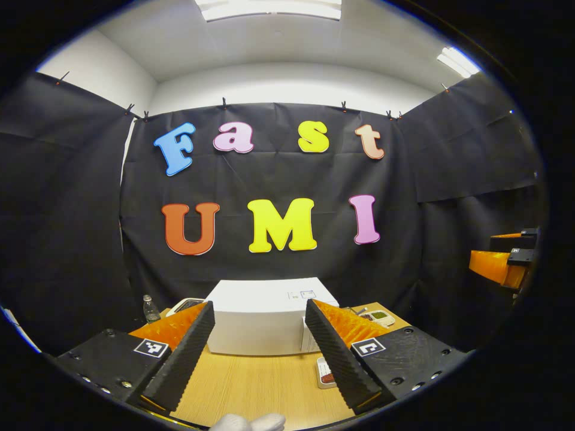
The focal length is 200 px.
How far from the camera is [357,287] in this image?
0.94 metres

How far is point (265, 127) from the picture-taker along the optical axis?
38.29 inches

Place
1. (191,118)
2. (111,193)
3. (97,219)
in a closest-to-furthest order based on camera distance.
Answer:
(97,219), (111,193), (191,118)

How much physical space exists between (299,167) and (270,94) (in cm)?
76.2

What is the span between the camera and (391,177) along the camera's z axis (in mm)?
1009

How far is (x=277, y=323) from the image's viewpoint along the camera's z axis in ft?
1.46

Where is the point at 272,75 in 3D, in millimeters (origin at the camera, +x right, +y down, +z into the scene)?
(-67, -1308, 1165)

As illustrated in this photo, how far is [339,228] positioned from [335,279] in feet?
0.99

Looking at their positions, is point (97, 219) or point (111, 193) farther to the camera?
point (111, 193)

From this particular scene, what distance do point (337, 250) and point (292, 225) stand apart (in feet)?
0.92

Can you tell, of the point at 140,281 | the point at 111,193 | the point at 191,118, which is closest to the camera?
the point at 111,193

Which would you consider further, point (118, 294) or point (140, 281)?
point (140, 281)

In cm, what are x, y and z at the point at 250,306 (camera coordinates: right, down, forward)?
(-9.4, 28.5, 46.2)

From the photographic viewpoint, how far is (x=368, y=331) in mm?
88

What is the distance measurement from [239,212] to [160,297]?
692 mm

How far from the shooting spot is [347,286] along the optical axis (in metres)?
0.93

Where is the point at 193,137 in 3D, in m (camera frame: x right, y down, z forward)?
(-0.510, -0.505, 0.896)

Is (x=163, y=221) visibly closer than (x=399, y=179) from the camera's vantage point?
Yes

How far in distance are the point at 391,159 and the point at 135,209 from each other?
1.52 m

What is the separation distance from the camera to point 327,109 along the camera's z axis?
1.06m

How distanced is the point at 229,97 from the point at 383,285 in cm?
163.6

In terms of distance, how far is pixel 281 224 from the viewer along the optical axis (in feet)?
3.06

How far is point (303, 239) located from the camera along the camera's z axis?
94.4cm
